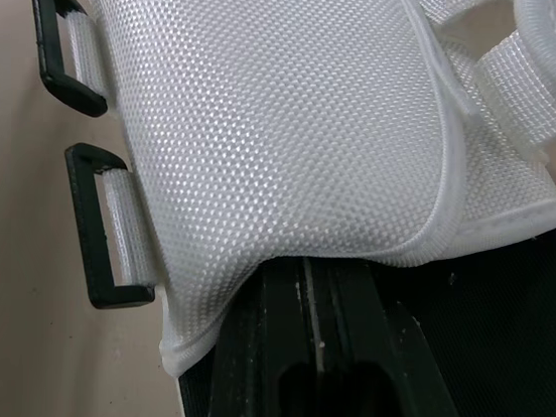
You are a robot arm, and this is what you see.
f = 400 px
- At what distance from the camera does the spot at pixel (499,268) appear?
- 8.8 cm
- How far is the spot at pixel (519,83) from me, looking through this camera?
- 7.4 cm
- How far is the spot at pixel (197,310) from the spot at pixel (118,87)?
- 5.0 cm
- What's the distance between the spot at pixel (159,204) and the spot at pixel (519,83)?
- 7.0 cm
